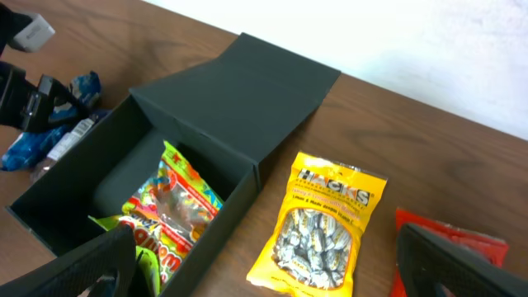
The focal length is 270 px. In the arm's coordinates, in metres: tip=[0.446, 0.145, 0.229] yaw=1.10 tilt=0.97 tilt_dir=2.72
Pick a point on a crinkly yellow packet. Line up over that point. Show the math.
Crinkly yellow packet: pixel (305, 264)
Where the gripper would land: (275, 285)
Gap right in the picture ≈ 0.033 m
Gap up in the picture ≈ 0.020 m
Picture right, in the arm's axes = (cos(yaw), sin(yaw)) = (cos(1.10), sin(1.10)) = (0.454, 0.891)
Picture up, in the arm's axes = (-sin(yaw), cos(yaw)) = (-0.891, 0.454)
Move = gap right × picture right + gap up × picture up = 0.033 × (0.454, 0.891) + 0.020 × (-0.891, 0.454) = (-0.003, 0.038) m
Target = tip + move = (0.446, 0.145) + (-0.003, 0.038) = (0.443, 0.183) m
Length of the move = √((-0.003)² + 0.038²) = 0.038 m
Lined up already (within 0.02 m)? 0.038 ≥ 0.02, so no
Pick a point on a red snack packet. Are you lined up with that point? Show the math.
Red snack packet: pixel (490, 247)
Where the gripper would land: (275, 285)
Gap right in the picture ≈ 0.226 m
Gap up in the picture ≈ 0.035 m
Picture right, in the arm's axes = (cos(yaw), sin(yaw)) = (cos(1.10), sin(1.10)) = (0.454, 0.891)
Picture up, in the arm's axes = (-sin(yaw), cos(yaw)) = (-0.891, 0.454)
Move = gap right × picture right + gap up × picture up = 0.226 × (0.454, 0.891) + 0.035 × (-0.891, 0.454) = (0.071, 0.217) m
Target = tip + move = (0.446, 0.145) + (0.071, 0.217) = (0.517, 0.362) m
Length of the move = √(0.071² + 0.217²) = 0.228 m
Lined up (within 0.02 m)? 0.228 ≥ 0.02, so no
